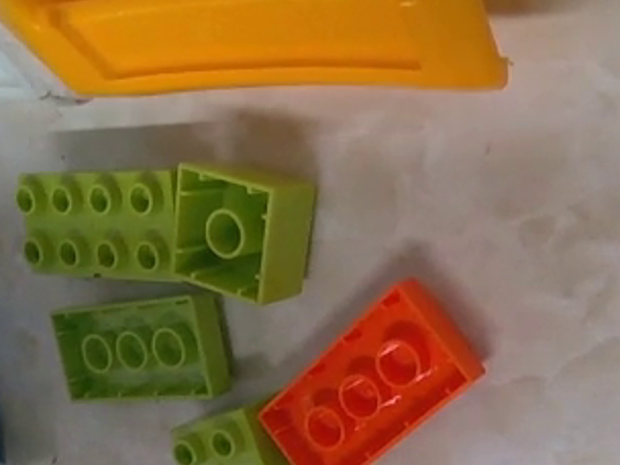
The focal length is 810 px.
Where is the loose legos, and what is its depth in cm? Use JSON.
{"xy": [139, 345], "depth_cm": 25.7}
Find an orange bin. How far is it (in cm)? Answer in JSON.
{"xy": [276, 29], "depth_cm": 17.1}
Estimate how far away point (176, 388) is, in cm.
24.9
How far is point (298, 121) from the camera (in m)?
0.220
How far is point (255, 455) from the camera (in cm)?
22.9
